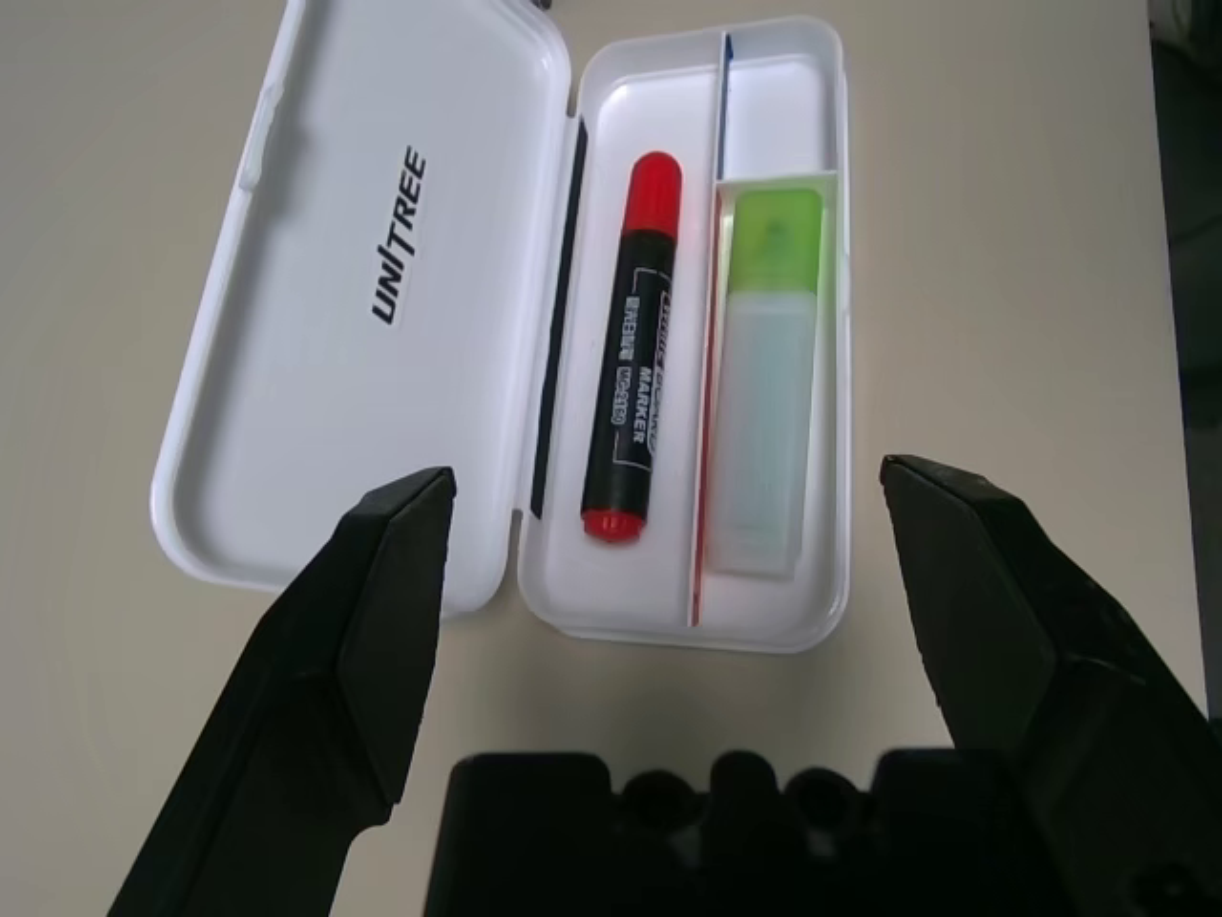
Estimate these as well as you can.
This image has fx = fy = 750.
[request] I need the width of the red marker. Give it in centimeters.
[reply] 1.7 cm
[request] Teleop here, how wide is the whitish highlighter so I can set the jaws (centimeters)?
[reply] 2.5 cm
